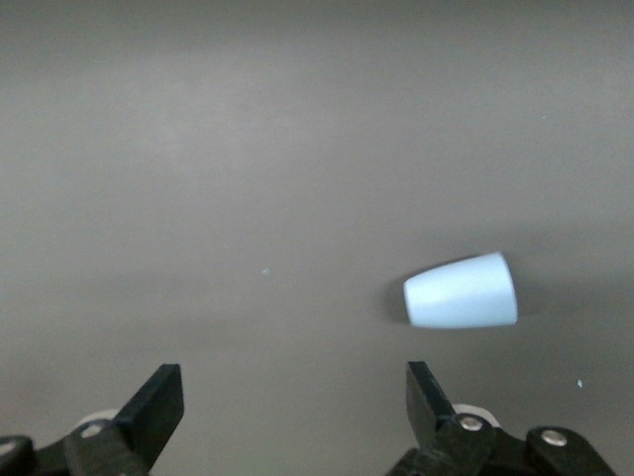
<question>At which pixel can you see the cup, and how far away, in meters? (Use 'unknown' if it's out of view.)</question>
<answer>462,292, 0.406 metres</answer>
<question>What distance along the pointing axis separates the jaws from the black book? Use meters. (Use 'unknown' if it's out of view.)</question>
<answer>unknown</answer>
